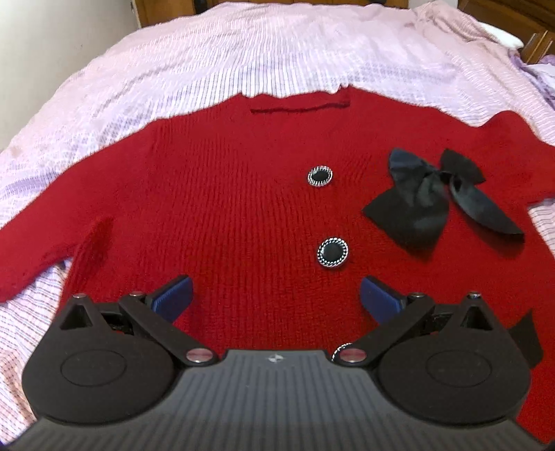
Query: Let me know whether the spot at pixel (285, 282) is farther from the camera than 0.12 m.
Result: Yes.
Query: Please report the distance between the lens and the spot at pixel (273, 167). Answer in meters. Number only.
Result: 0.235
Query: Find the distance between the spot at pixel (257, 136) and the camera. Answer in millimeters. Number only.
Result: 266
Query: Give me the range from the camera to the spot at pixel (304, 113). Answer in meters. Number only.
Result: 0.290
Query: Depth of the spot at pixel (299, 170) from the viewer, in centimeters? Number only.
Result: 23.1
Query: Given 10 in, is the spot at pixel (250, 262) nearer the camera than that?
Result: Yes.
